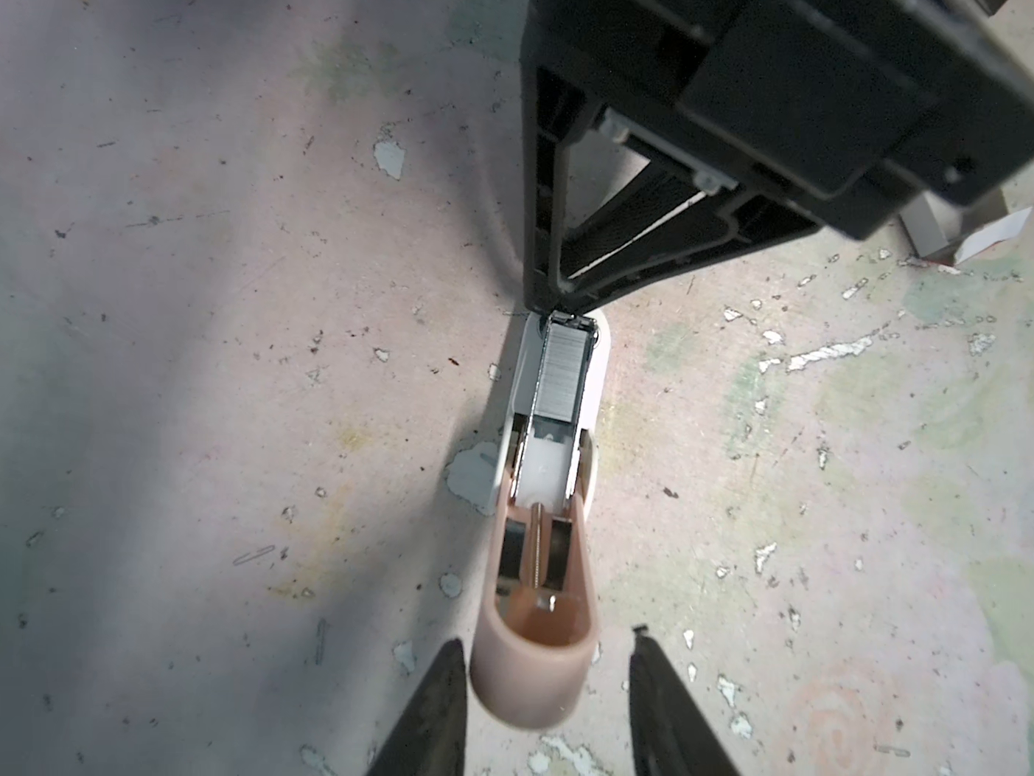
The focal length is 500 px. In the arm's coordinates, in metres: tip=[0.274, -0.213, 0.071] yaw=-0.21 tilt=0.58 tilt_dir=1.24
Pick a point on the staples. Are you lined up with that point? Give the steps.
Staples: pixel (558, 375)
Where the gripper would land: (541, 663)
Offset right in the image ≈ 0.009 m
Offset up in the image ≈ 0.056 m
Image right, in the arm's axes = (cos(yaw), sin(yaw)) = (cos(-0.21), sin(-0.21)) = (0.978, -0.208)
Image up, in the arm's axes = (-sin(yaw), cos(yaw)) = (0.208, 0.978)
Move = offset right * image right + offset up * image up = 0.009 * (0.978, -0.208) + 0.056 * (0.208, 0.978) = (0.020, 0.053) m
Goal = tip + move = (0.274, -0.213) + (0.020, 0.053) = (0.294, -0.160) m
Distance to move = sqrt(0.020^2 + 0.053^2) = 0.057 m
Lined up (within 0.02 m)? 0.057 >= 0.02, so no
